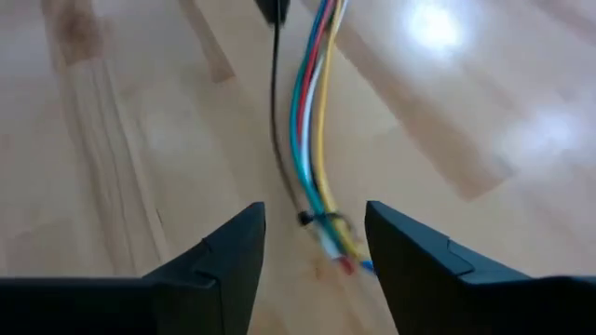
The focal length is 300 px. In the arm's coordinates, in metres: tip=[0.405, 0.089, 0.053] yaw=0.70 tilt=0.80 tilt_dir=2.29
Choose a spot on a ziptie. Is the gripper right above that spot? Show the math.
Ziptie: at (315, 221)
Going straight down, the gripper lands at: (320, 253)
Offset right in the picture ~ -0.002 m
Offset up in the picture ~ 0.020 m
Picture right, in the arm's axes = (cos(yaw), sin(yaw)) = (cos(0.70), sin(0.70)) = (0.765, 0.644)
Picture up, in the arm's axes = (-sin(yaw), cos(yaw)) = (-0.644, 0.765)
Move = offset right * picture right + offset up * picture up = -0.002 * (0.765, 0.644) + 0.020 * (-0.644, 0.765) = (-0.014, 0.014) m
Target = tip + move = (0.405, 0.089) + (-0.014, 0.014) = (0.391, 0.103) m
Length of the move = sqrt((-0.014)**2 + 0.014**2) = 0.01980 m
Lined up (within 0.02 m)? 0.01980 < 0.02, so yes
